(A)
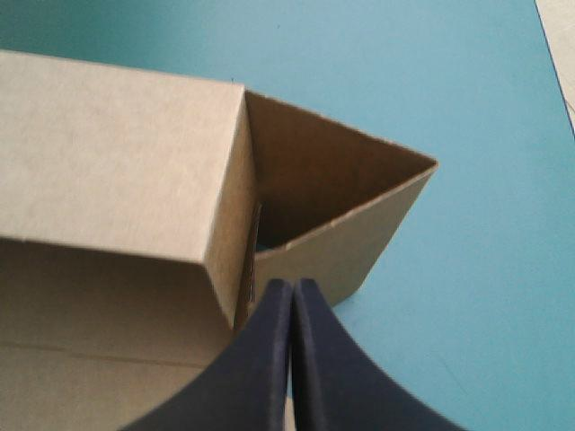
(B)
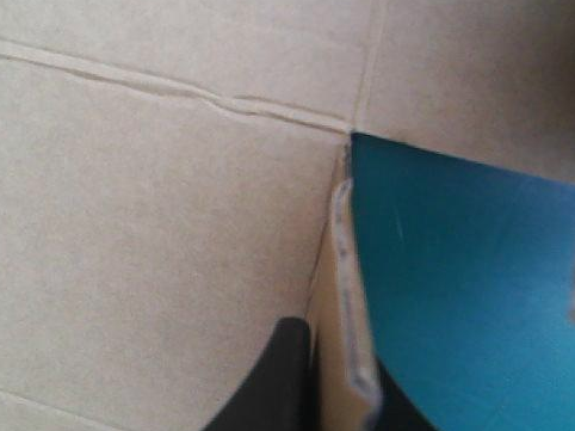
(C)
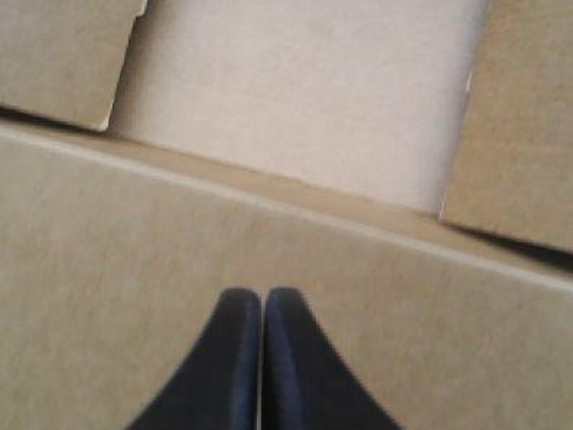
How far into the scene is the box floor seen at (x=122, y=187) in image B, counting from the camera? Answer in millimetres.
152 mm
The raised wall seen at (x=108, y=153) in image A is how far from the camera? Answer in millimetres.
160 mm
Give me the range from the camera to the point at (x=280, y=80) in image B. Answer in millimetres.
133 mm
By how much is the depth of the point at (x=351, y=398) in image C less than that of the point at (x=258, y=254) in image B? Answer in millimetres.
62 mm
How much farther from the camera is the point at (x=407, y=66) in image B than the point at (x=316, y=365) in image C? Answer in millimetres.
32 mm
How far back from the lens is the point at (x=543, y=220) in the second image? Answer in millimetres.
130 mm
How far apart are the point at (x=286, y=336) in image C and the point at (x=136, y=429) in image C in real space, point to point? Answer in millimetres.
28 mm
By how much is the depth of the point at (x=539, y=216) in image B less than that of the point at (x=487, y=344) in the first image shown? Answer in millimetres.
232 mm
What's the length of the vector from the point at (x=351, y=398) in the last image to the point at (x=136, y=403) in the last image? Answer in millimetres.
168 mm
